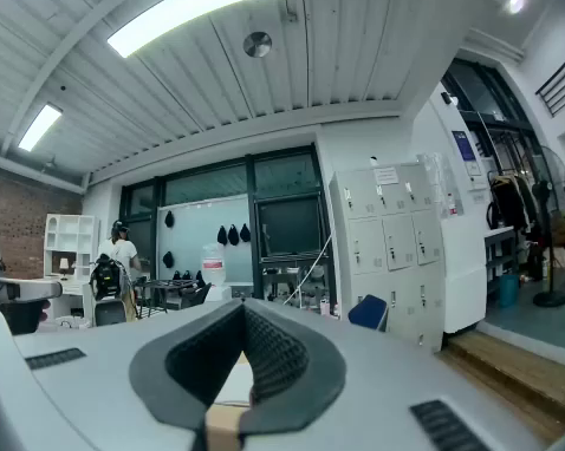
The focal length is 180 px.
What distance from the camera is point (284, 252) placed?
8.179 feet

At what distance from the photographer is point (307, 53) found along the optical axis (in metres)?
1.307

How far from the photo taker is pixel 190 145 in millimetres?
2187

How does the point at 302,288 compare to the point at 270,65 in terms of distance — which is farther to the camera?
the point at 302,288

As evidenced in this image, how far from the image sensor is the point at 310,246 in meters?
2.457

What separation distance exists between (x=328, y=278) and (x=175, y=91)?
114.11 inches

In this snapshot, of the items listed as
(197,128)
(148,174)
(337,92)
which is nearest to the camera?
(337,92)

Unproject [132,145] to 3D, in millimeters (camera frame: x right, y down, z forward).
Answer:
(-2287, -1251, 2012)

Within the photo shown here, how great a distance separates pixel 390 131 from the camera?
202.6 cm

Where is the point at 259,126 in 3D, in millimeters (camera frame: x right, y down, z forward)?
(-263, -1281, 2111)

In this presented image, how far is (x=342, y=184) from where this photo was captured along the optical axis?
154.9 cm

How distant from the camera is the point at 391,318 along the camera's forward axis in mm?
1372

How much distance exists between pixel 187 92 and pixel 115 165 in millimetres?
2252

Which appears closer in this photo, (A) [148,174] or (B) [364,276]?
(B) [364,276]

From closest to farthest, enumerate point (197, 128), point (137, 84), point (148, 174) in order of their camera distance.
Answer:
1. point (137, 84)
2. point (197, 128)
3. point (148, 174)

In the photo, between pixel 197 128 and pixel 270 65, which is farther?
pixel 197 128

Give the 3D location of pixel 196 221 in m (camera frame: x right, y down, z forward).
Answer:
(-1.277, -0.053, 2.469)

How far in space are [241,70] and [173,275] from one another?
2.883 meters

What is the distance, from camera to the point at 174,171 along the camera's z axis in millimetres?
2566

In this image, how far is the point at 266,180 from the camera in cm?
254.7

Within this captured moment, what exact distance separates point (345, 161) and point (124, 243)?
259.0 centimetres

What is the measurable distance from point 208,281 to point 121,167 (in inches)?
106.51

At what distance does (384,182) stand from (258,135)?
5.219 feet
